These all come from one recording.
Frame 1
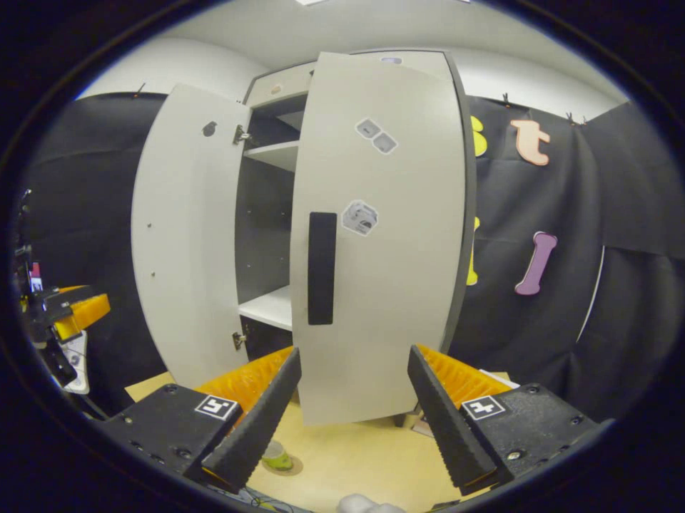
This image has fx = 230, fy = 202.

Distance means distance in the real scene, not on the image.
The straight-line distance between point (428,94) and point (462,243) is 0.291 m.
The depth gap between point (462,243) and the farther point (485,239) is 0.457 m.
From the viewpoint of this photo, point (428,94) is 0.267 m away.
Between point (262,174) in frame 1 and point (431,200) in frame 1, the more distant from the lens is point (262,174) in frame 1.
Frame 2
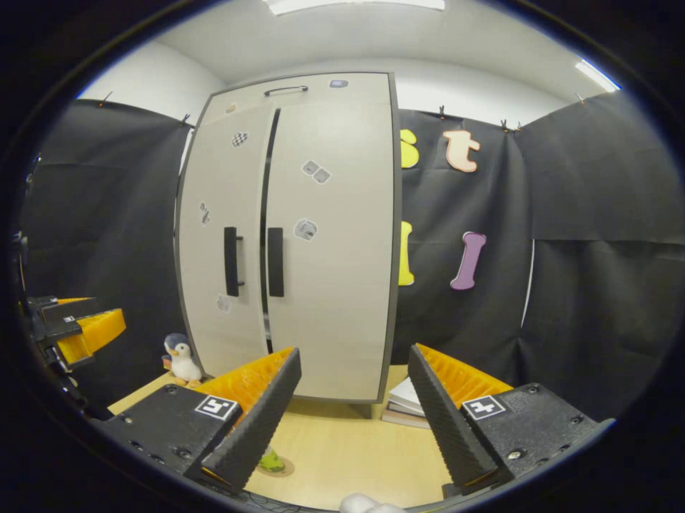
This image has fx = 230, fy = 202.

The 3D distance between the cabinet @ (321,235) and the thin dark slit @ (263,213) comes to 0.131 m.
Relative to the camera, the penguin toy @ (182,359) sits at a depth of 0.524 m.
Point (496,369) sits 0.936 m from the camera.
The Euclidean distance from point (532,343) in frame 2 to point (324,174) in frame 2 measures 1.284 m.
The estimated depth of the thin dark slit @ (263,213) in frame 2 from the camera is 0.428 m.
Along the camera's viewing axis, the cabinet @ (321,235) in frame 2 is 0.413 m out.
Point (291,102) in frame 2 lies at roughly 0.414 m from the camera.
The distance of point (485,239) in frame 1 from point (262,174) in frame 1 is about 0.824 m.
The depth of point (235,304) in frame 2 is 0.451 m.
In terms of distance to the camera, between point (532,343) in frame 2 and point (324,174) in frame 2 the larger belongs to point (532,343) in frame 2.
